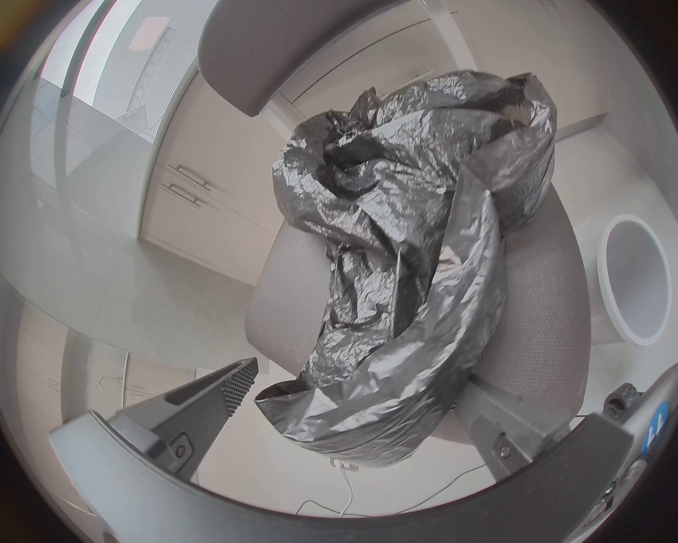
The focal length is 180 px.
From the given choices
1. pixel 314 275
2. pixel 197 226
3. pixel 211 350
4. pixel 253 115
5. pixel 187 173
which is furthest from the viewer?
pixel 211 350

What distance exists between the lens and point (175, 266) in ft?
2.106

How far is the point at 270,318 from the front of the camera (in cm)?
22.3

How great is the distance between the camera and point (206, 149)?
356mm

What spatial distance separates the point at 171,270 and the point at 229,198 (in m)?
0.464

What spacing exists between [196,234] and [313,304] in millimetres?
684

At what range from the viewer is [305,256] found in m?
0.220

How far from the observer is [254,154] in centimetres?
40.3

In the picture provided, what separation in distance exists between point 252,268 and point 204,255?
0.231 m

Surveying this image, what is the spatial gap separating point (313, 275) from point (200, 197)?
547 mm

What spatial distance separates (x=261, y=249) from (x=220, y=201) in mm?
262

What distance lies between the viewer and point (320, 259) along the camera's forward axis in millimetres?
209

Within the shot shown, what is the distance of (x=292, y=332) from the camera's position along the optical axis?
0.669 ft

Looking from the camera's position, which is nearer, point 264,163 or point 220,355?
point 264,163

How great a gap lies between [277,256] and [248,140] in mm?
351

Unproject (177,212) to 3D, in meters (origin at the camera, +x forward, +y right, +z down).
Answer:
(0.492, -0.566, -0.209)

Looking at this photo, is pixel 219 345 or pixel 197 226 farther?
pixel 219 345

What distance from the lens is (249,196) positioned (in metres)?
0.508

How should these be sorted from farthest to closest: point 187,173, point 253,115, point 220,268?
point 220,268
point 187,173
point 253,115

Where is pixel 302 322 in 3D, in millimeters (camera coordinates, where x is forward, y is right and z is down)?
(201, -41, 57)

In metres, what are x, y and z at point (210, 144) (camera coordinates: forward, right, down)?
(0.350, -0.330, -0.328)

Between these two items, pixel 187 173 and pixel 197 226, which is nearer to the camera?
pixel 187 173

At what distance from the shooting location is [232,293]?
0.853 metres
